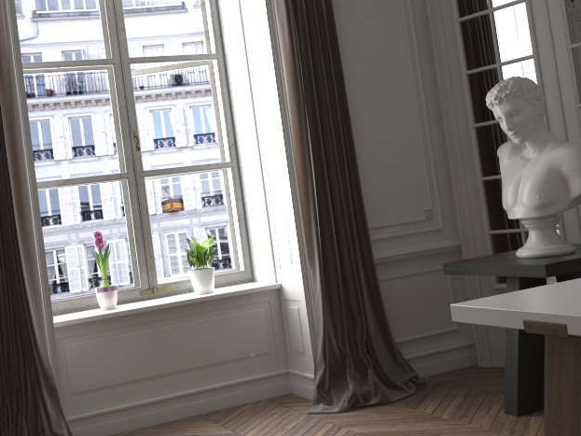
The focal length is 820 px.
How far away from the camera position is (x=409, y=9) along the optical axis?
5.36 metres

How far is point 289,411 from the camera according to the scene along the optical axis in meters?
4.79

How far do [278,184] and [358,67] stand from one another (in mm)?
901

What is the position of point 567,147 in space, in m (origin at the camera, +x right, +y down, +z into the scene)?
(1.35, -0.34, 4.12)

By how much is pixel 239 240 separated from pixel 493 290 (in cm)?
166

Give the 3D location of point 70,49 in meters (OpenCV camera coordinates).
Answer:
(-2.16, -1.64, 7.88)

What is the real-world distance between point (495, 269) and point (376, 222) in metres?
1.15

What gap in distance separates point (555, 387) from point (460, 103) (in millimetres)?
2865

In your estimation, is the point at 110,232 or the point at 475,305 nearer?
the point at 475,305

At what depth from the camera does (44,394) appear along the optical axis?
4.07 meters

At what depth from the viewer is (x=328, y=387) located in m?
4.79

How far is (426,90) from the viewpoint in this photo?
5401 millimetres

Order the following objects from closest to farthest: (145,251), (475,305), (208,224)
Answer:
(475,305)
(145,251)
(208,224)

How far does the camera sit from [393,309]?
5198 mm

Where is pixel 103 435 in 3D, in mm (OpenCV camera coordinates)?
(-1062, 1235, 4690)

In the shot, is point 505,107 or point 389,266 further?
point 389,266

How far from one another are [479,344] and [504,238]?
0.71 m

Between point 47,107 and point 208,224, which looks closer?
point 47,107

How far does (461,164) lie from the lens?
5.28m

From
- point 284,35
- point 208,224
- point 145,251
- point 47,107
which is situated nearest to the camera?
point 284,35

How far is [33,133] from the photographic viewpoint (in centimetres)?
769

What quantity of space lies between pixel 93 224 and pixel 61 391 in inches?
150

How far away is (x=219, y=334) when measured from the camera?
5.05 metres
